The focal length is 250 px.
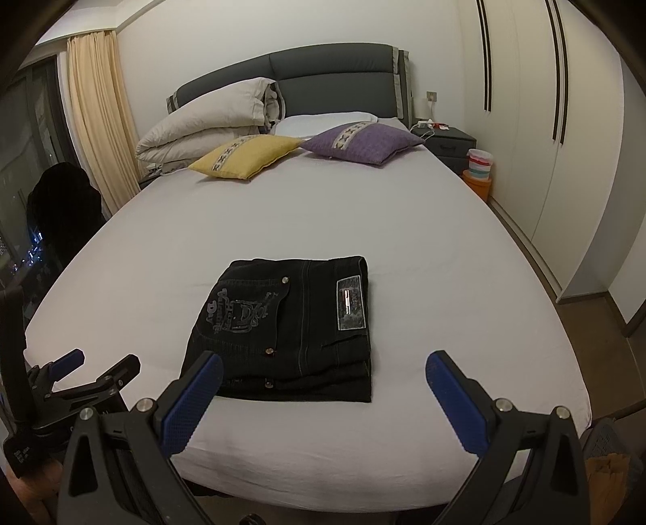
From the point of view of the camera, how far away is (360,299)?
0.328m

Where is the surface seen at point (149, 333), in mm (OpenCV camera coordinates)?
(-316, 99, 364)

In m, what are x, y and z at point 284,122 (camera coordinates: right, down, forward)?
(-0.249, -1.011, 1.366)

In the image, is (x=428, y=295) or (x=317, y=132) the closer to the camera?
(x=428, y=295)

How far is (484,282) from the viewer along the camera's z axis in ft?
1.227

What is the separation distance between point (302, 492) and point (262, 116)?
154.8 centimetres

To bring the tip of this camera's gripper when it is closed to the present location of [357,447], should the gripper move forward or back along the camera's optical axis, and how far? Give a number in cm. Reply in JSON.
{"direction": "forward", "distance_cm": 9.4}

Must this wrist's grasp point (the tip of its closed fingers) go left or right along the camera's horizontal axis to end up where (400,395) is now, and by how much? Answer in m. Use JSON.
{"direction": "right", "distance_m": 0.091}

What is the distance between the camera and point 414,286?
0.387 metres

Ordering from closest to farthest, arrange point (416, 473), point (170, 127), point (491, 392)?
point (416, 473), point (491, 392), point (170, 127)

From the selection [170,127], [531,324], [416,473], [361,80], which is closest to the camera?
[416,473]

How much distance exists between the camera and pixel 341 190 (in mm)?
674

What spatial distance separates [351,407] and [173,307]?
0.361 m

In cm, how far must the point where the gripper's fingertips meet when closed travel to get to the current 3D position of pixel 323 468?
18.4

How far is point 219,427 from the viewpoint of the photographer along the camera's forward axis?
24.8 centimetres

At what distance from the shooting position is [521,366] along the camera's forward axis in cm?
25.2

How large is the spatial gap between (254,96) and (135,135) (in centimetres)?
147.7

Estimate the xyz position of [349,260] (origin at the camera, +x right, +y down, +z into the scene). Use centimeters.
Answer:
(3.9, -2.8, 38.0)

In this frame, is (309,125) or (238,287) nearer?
(238,287)

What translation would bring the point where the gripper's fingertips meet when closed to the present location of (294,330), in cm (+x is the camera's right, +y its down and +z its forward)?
(-3.7, 2.9, 17.9)

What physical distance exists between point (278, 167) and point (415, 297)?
0.780 metres

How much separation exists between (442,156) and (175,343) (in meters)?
1.804

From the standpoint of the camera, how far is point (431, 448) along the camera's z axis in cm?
20.8

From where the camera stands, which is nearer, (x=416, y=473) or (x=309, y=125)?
(x=416, y=473)

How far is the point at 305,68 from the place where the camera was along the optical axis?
130.3 cm

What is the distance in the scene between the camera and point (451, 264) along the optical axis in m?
0.415

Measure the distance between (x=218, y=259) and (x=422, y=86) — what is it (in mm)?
1999
